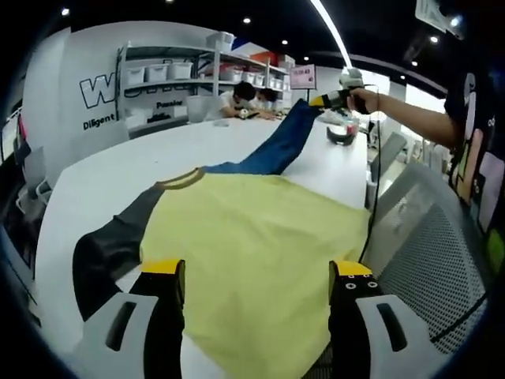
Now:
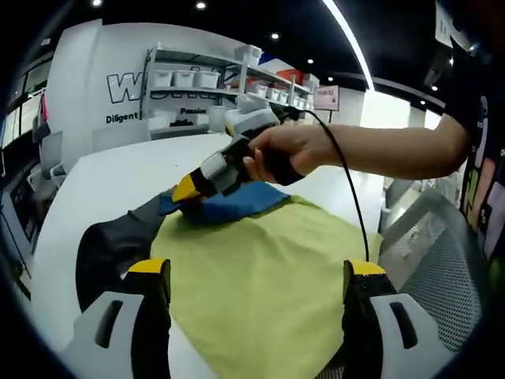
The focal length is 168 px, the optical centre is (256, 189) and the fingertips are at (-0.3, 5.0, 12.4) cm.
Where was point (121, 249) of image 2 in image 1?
[111, 256]
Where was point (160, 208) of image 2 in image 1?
[144, 207]
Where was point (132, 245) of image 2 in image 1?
[121, 251]
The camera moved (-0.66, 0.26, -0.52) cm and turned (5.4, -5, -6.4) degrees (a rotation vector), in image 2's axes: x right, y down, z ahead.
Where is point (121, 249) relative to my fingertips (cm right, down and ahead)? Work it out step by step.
In image 1: (111, 256)
Lens distortion: too large to triangulate
Depth ≈ 15.9 cm
Right of the camera ≈ -18.2 cm
Down from the camera ≈ 8.1 cm
From the fingertips = (right, down, depth) - fingertips = (-18.2, 8.1, 15.9) - (-0.3, 5.0, 12.4) = (-17.9, 3.1, 3.5) cm
Would closing now pinch that exact spot? no
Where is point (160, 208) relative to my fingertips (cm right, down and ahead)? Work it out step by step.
In image 1: (144, 207)
Lens distortion: too large to triangulate
Depth ≈ 22.3 cm
Right of the camera ≈ -14.5 cm
Down from the camera ≈ 2.9 cm
From the fingertips = (right, down, depth) - fingertips = (-14.5, 2.9, 22.3) - (-0.3, 5.0, 12.4) = (-14.2, -2.1, 9.9) cm
Would closing now pinch that exact spot? no
